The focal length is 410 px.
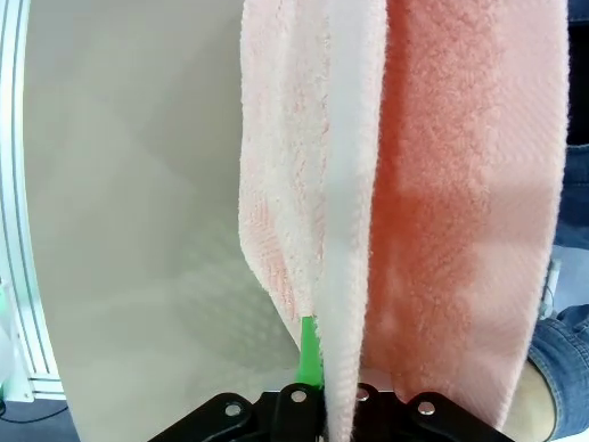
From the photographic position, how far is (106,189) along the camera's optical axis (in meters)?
0.47

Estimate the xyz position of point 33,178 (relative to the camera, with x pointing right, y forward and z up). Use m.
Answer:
(-0.329, 0.447, 0.057)

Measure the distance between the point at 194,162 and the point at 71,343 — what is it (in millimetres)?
305

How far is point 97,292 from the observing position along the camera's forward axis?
0.49 meters

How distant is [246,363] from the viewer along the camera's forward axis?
0.55 meters

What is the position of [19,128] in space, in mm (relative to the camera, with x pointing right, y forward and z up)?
(-440, 548, 153)

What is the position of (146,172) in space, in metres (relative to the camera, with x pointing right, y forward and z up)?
(-0.178, 0.474, 0.059)

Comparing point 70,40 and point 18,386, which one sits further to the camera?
point 18,386

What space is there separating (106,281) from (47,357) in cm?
30.2

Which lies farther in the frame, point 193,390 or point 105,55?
point 193,390

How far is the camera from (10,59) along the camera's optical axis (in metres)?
0.52

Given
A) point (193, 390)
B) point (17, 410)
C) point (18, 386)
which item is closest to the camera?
point (193, 390)

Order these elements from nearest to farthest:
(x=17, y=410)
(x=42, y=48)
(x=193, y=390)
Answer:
(x=42, y=48), (x=193, y=390), (x=17, y=410)

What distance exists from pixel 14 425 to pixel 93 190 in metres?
1.70

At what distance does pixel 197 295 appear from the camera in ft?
1.69

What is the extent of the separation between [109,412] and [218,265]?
0.957ft

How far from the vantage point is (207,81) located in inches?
18.30

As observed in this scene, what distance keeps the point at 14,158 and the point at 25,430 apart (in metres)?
1.56

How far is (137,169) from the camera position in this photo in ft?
1.54

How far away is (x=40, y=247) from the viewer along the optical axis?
0.47 metres

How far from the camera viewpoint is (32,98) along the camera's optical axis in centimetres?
42.6

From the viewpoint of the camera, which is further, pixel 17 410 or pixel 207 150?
pixel 17 410

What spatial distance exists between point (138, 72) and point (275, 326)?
37.0 cm
